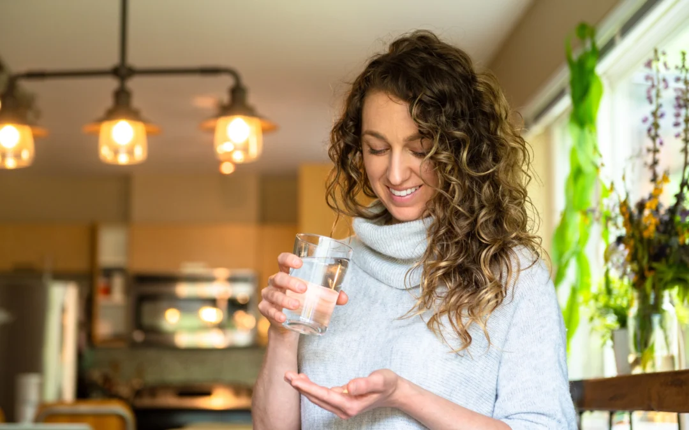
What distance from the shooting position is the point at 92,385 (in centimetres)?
555

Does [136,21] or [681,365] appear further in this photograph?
[136,21]

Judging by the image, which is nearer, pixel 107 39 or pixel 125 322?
pixel 107 39

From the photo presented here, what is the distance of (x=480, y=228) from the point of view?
1178 mm

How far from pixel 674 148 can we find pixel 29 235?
18.0 ft

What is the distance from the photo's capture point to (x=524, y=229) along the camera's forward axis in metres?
1.20

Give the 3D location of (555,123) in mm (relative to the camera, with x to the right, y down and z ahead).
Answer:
(929, -402, 3391)

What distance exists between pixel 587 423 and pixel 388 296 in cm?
209

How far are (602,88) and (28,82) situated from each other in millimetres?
3103

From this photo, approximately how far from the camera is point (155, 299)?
602 centimetres

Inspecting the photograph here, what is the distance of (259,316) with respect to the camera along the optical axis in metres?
6.20

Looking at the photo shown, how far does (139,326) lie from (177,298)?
1.17 feet

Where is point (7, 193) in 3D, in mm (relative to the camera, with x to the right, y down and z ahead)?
(-2881, -180, 6574)

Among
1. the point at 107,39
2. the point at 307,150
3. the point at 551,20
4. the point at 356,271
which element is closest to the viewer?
the point at 356,271

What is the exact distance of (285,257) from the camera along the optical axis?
1.07 metres

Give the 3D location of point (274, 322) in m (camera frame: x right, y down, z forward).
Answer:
(-0.10, 0.15, 1.11)

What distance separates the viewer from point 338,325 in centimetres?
124

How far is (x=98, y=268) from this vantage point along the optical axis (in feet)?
20.2

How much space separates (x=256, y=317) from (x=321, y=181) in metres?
1.94

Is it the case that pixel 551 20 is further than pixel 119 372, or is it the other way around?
pixel 119 372

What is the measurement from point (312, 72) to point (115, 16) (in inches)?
43.6

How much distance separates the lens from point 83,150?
5688 millimetres

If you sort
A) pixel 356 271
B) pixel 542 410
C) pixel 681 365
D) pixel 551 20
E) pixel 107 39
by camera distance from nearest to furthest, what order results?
1. pixel 542 410
2. pixel 356 271
3. pixel 681 365
4. pixel 551 20
5. pixel 107 39
